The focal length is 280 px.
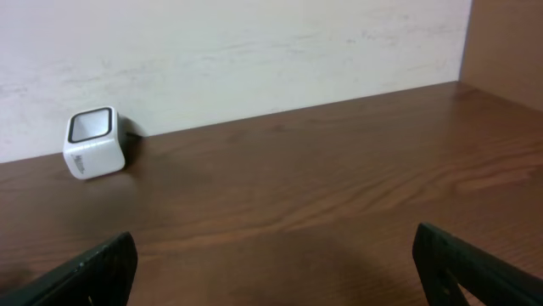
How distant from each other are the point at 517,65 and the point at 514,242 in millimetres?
384

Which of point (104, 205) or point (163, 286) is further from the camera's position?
point (104, 205)

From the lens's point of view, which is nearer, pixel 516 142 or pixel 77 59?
pixel 516 142

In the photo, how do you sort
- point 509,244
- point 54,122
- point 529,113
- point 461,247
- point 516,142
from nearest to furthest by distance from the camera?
1. point 461,247
2. point 509,244
3. point 516,142
4. point 529,113
5. point 54,122

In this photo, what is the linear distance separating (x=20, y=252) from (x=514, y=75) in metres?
0.820

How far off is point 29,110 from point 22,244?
29.9 cm

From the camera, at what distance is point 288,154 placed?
0.458m

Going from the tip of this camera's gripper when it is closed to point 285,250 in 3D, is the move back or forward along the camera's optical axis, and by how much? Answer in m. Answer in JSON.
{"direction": "forward", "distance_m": 0.203}

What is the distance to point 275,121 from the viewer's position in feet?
1.866

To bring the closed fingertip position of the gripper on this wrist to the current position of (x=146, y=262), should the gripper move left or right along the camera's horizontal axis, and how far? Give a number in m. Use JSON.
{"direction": "left", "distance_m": 0.137}

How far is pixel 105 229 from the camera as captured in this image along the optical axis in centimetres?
36.2

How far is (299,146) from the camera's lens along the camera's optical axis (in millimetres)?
474

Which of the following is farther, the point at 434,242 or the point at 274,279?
the point at 274,279

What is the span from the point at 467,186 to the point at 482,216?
0.052 meters

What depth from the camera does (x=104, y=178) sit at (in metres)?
0.470

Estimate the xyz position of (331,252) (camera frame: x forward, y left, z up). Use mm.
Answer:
(287, -65, -105)

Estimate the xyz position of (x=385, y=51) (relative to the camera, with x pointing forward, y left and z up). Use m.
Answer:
(0.564, -0.240, 0.207)

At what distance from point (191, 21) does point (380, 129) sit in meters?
0.389

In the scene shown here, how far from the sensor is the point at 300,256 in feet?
0.943

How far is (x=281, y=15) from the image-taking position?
505 mm

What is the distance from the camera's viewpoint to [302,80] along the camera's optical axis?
0.570 m

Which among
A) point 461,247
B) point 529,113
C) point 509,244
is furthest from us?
point 529,113

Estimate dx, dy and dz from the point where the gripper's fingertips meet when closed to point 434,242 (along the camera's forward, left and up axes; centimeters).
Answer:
(-0.9, -5.2, 0.6)

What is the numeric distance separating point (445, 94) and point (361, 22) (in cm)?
23.5

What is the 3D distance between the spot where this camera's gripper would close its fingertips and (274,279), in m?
0.197

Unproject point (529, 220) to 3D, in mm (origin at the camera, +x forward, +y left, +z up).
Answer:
(288, -274, -72)

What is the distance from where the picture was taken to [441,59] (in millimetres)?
589
